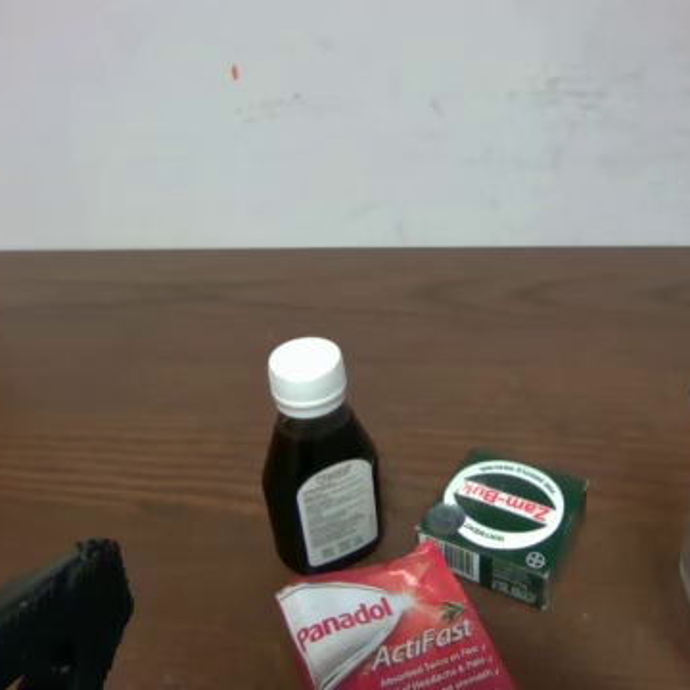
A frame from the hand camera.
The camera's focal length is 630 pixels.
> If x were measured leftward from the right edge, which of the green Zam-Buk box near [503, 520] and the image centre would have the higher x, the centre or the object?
the centre
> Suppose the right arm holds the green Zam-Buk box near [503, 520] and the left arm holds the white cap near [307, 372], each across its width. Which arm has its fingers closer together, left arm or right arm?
left arm
